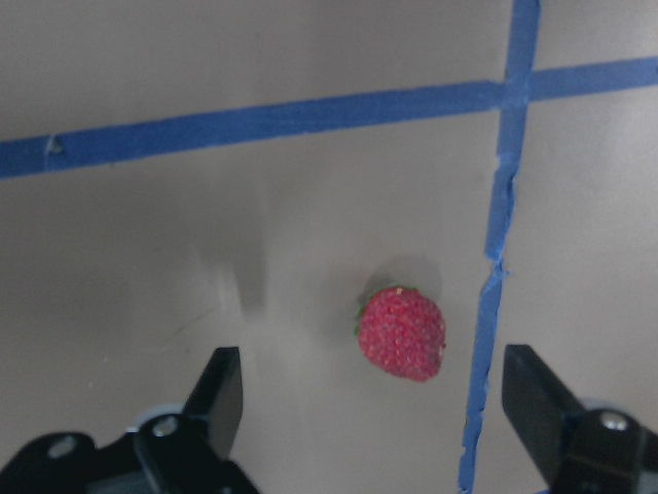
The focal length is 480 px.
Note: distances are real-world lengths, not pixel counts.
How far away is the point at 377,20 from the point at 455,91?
0.033 meters

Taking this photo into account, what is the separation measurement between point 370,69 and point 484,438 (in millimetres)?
189

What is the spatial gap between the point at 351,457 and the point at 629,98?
0.183m

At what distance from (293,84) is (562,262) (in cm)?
13.1

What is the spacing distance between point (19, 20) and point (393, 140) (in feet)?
0.337

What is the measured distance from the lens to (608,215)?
0.189 m

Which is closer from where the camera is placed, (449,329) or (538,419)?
(538,419)

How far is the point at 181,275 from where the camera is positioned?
0.154m

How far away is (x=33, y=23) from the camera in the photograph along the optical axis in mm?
114

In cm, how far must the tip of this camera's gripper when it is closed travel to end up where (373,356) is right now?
0.5

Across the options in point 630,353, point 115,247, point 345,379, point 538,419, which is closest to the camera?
point 538,419

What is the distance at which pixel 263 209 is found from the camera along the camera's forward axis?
151 millimetres

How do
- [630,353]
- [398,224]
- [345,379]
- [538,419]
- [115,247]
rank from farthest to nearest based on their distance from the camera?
[630,353] → [345,379] → [398,224] → [115,247] → [538,419]

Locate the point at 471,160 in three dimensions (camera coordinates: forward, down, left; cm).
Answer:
(16.2, -2.9, -4.5)

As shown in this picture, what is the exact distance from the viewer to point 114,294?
15.2cm

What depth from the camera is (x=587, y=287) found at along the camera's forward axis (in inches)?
8.10

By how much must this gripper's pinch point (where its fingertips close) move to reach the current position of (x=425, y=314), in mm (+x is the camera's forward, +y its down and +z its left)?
(4, -15, -19)

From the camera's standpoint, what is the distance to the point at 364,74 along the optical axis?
0.458ft

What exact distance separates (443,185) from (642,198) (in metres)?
0.088

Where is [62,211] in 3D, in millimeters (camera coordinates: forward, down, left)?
(136, -10, 78)

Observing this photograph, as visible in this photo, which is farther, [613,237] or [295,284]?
[613,237]

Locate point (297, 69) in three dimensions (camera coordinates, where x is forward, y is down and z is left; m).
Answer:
(0.134, -0.049, 0.011)

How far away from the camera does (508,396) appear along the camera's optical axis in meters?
0.143

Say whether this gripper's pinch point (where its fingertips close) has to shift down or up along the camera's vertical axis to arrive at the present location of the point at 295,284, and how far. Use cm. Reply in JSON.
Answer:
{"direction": "up", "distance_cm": 2.5}

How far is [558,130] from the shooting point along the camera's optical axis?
16.5 centimetres

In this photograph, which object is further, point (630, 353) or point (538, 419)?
point (630, 353)

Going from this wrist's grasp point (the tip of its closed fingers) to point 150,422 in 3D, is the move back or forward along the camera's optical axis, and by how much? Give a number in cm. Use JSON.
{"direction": "back", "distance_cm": 5.8}
